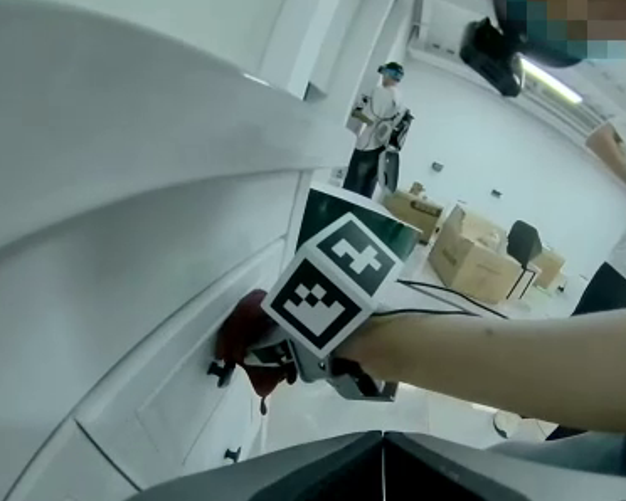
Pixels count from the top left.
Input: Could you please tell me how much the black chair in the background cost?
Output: I'm sorry, but the chair's price can't be told from this photo.
Input: Check which of the spot at pixel (535, 179) and the spot at pixel (172, 384) is farther from the camera.
Output: spot at pixel (535, 179)
Input: Please report the distance between the lens and the spot at pixel (335, 402). (in cm)
Output: 84.4
Input: Say the depth of the cloth at (246, 337). (in cm)
Output: 24.8
Input: Estimate the distance that separates the cloth at (246, 337) and the spot at pixel (379, 380). (in cm)
Output: 13.9
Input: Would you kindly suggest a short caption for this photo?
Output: Reaching toward white furniture with a marker-covered gripper
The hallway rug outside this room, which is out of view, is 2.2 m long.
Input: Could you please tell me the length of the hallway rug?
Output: It is 2.2 m long.
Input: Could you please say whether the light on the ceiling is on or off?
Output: The ceiling light is on.
